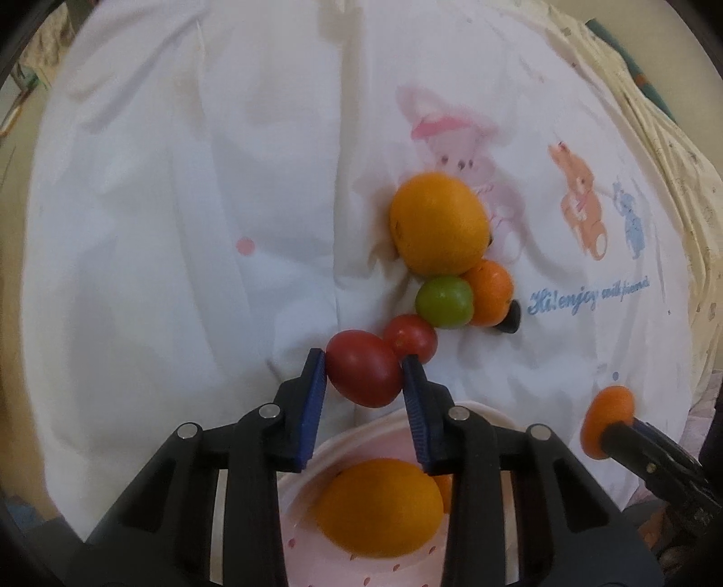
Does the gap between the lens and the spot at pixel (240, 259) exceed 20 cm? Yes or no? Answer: no
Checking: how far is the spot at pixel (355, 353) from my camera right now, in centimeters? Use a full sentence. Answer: The distance from the camera to the spot at pixel (355, 353) comes out to 10.9 cm.
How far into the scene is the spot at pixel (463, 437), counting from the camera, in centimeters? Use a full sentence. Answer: The range from the camera to the spot at pixel (463, 437) is 6.6 cm.
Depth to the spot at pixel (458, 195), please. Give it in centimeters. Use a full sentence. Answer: From where the picture was taken, the spot at pixel (458, 195) is about 13.2 cm away.
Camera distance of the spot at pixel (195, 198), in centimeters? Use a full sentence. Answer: The spot at pixel (195, 198) has a depth from the camera of 12.1 cm.
